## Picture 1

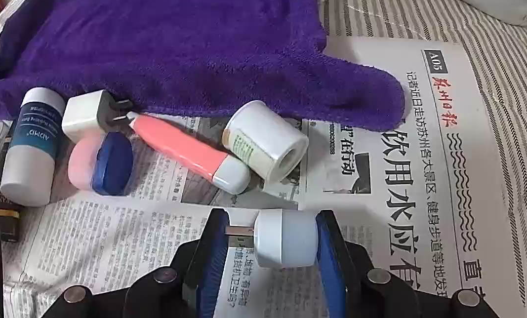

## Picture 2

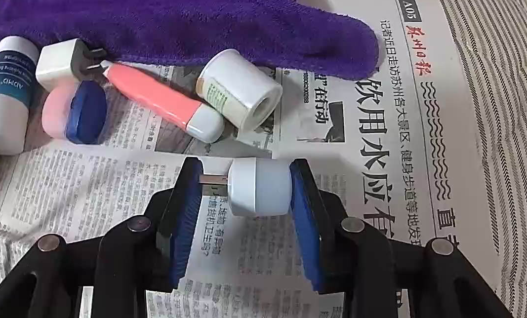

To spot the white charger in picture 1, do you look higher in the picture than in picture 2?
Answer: No.
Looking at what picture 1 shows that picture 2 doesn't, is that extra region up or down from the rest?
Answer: Up.
